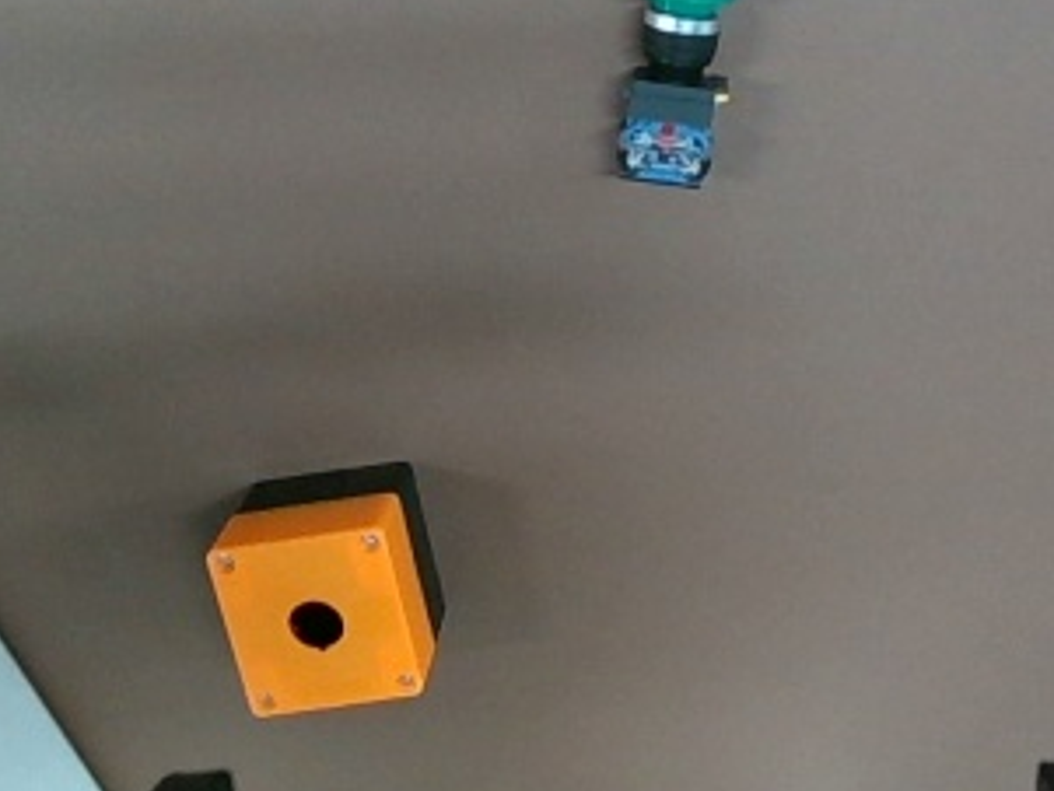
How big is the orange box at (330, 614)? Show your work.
Physical size ≈ 9.5 cm
Endpoints: (308, 478), (346, 705)
Size in the image = √((346 - 308)² + (705 - 478)²) = 230 px
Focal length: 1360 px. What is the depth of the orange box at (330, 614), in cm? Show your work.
Depth = focal length × physical size / size in the image = 1360 × 9.5 / 230 = 56.2 cm
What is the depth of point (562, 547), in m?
0.605
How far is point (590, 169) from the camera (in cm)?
55.1
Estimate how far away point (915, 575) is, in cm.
61.5
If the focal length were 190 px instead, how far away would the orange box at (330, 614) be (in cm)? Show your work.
Depth = focal length × physical size / size in the image = 190 × 9.5 / 230 = 7.8 cm
